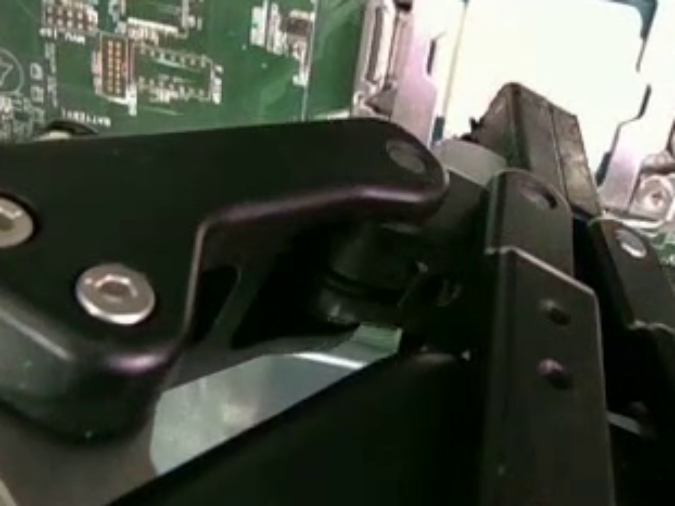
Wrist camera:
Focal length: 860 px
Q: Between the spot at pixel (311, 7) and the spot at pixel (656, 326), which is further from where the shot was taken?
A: The spot at pixel (311, 7)
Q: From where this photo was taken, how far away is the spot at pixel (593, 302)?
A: 9.9 cm
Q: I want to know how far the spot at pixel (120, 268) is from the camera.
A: 8.0 cm
